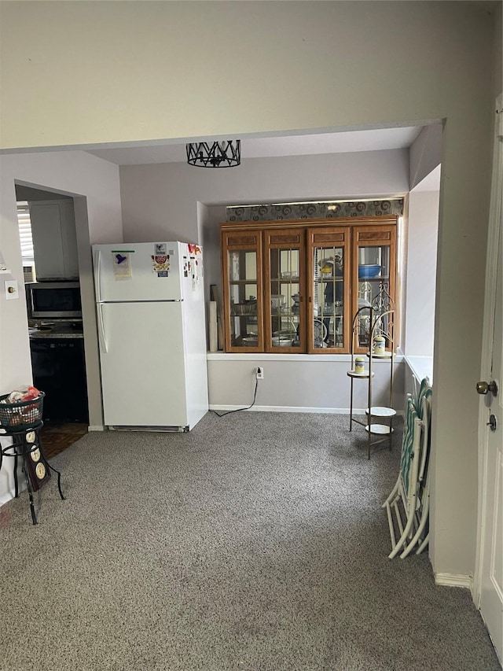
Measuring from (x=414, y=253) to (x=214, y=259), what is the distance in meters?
1.96

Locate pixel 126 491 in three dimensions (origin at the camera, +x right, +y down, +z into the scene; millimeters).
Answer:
(-832, 1039, 3018)

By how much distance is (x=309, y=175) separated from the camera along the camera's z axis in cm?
416

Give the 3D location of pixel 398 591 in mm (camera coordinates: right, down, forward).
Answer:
(658, 1149, 2027)

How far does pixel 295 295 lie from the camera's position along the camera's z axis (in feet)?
14.6

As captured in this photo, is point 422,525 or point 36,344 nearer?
point 422,525

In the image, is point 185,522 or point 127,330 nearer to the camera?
point 185,522

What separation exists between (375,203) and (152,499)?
129 inches

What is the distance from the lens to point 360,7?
1792mm

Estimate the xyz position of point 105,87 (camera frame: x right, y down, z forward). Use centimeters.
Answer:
(-63, -107, 196)

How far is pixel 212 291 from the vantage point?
4727mm

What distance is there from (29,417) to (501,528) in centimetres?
247

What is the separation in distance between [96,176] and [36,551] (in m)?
3.01

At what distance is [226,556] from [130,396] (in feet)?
6.71

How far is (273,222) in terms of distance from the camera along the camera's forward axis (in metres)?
4.31

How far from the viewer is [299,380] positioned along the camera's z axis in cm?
446

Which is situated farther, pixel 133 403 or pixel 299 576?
pixel 133 403

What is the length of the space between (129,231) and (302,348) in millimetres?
2066

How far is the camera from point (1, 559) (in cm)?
234

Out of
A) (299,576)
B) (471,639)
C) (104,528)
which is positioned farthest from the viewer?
(104,528)

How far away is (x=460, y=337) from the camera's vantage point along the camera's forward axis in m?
1.90

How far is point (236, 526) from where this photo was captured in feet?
8.44

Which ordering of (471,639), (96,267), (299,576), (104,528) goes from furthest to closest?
1. (96,267)
2. (104,528)
3. (299,576)
4. (471,639)
